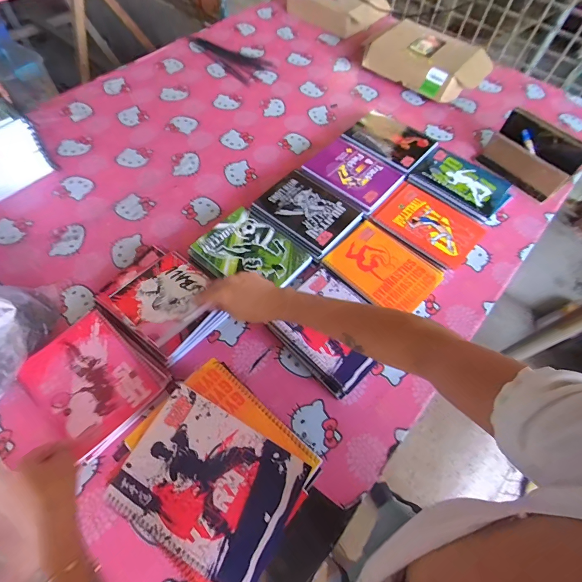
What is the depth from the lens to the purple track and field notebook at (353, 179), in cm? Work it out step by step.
Edges: (320, 150), (388, 196)
Real span parallel to the image plane ≈ 19.1 cm
Span in pixels = √((388 - 320)² + (196 - 150)²) = 82 px
Focal length ≈ 330 px
Distance from the camera = focal length · real span / span in pixels = 330 · 19.1 / 82 = 76.9 cm
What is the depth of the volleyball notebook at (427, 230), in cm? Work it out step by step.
Edges: (388, 197), (471, 251)
Real span parallel to the image plane ≈ 21.5 cm
Span in pixels = √((471 - 388)² + (251 - 197)²) = 99 px
Distance from the camera = focal length · real span / span in pixels = 330 · 21.5 / 99 = 71.7 cm
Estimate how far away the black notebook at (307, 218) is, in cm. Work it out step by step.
Edges: (272, 186), (343, 237)
Real span parallel to the image plane ≈ 18.8 cm
Span in pixels = √((343 - 272)² + (237 - 186)²) = 87 px
Distance from the camera = focal length · real span / span in pixels = 330 · 18.8 / 87 = 71.3 cm
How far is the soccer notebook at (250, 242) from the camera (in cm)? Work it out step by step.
Edges: (211, 229), (291, 283)
Real span parallel to the image plane ≈ 19.1 cm
Span in pixels = √((291 - 211)² + (283 - 229)²) = 97 px
Distance from the camera = focal length · real span / span in pixels = 330 · 19.1 / 97 = 65.0 cm
